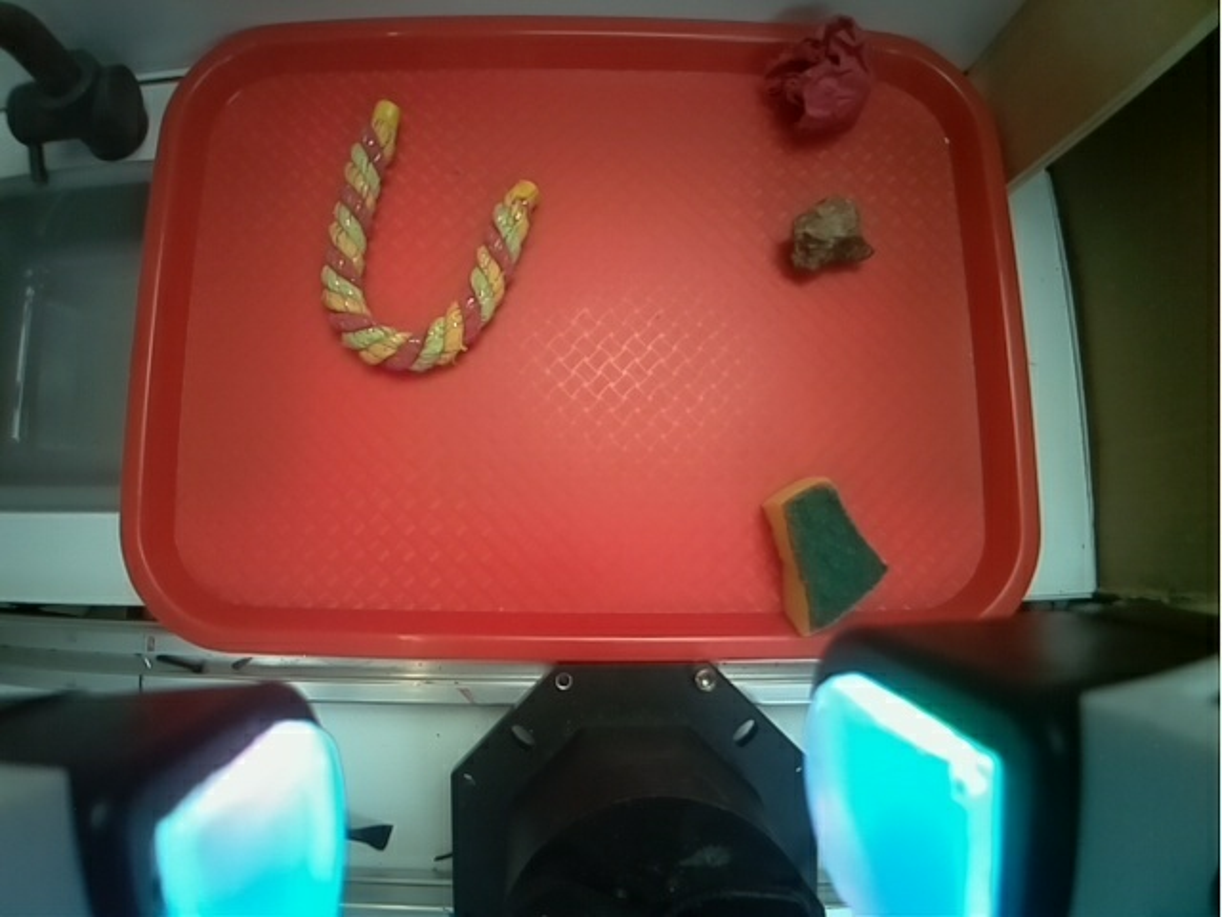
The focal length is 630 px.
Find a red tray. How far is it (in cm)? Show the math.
Pixel: (571, 554)
Edges: (138, 339), (1020, 339)
Size in pixels = 1020 − 138 = 882 px
True size ≈ 40.7 cm
Depth = focal length × true size ÷ size in pixels = 630 × 40.7 ÷ 882 = 29.1 cm
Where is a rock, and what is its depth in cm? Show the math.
Pixel: (827, 235)
Edges: (793, 240), (861, 228)
Size in pixels = √((861 − 793)² + (240 − 228)²) = 69 px
True size ≈ 3.2 cm
Depth = focal length × true size ÷ size in pixels = 630 × 3.2 ÷ 69 = 29.2 cm
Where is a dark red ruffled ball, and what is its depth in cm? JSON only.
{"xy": [821, 79], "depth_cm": 28.5}
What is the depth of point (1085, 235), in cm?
29.3
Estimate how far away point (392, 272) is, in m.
0.294
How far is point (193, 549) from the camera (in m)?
0.281
